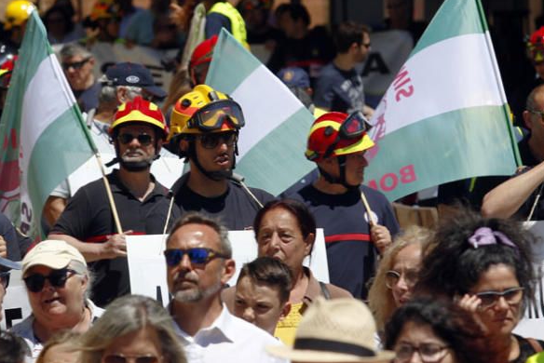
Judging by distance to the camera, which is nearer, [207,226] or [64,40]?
[207,226]

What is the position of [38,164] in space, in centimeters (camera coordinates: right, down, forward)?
(-118, -9, 1994)

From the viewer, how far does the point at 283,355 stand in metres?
10.7

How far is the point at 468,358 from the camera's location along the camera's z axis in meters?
12.1

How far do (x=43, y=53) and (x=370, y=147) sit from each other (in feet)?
9.69

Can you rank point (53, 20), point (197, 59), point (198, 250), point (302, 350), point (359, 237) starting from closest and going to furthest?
point (302, 350) < point (198, 250) < point (359, 237) < point (197, 59) < point (53, 20)

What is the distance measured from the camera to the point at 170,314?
1397 cm

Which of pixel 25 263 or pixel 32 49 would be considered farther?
pixel 32 49

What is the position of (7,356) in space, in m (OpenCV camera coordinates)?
(-0.80, 0.53, 11.90)

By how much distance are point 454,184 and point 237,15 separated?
461cm

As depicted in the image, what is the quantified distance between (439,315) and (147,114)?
6.42 m

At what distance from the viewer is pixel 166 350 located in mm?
12165

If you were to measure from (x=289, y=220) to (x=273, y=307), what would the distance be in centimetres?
141

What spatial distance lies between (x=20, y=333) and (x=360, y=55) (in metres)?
13.2

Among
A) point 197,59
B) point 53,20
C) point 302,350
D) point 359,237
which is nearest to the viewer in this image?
point 302,350

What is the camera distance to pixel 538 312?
1684cm

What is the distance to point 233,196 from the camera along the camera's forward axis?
1809cm

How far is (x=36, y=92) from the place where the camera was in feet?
67.2

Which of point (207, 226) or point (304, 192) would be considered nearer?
point (207, 226)

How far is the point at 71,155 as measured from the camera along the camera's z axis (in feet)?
65.0

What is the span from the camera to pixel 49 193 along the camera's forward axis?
1968 centimetres

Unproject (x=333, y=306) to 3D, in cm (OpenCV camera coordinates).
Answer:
(17, 35, 1107)

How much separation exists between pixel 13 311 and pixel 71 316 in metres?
2.39
